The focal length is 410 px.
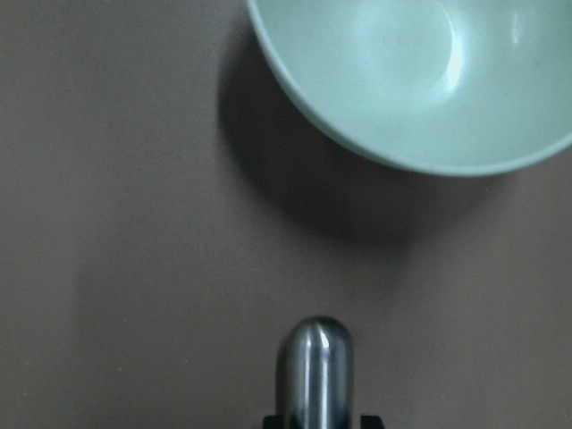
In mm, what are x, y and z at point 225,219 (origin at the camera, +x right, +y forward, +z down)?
(-25, 169, 3)

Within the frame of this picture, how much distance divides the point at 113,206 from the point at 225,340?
7.0 centimetres

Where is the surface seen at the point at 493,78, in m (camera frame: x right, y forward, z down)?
(0.084, 0.168, -0.055)

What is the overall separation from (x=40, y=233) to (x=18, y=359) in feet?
0.160

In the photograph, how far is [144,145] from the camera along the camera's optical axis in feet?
0.548

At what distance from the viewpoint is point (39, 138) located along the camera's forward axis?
0.162 metres

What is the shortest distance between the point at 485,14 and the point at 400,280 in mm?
117

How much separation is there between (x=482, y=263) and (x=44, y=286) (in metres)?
0.181

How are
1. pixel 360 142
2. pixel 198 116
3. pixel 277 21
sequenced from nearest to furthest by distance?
pixel 360 142
pixel 277 21
pixel 198 116

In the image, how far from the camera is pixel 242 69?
0.173m

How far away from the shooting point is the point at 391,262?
0.176 metres

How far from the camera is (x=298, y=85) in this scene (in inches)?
4.55

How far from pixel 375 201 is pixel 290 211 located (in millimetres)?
37

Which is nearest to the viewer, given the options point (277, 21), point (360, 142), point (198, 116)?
point (360, 142)

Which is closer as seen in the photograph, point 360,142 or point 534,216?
point 360,142

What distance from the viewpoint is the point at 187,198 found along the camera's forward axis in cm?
16.8

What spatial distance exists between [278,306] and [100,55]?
0.124m

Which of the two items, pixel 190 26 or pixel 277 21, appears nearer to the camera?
pixel 277 21

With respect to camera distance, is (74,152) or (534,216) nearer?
(74,152)

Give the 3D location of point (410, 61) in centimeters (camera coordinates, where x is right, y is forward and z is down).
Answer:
(5.2, 17.5, -6.4)

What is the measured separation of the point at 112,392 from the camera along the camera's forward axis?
0.529ft

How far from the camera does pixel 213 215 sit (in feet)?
0.553

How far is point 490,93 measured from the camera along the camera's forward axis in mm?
166
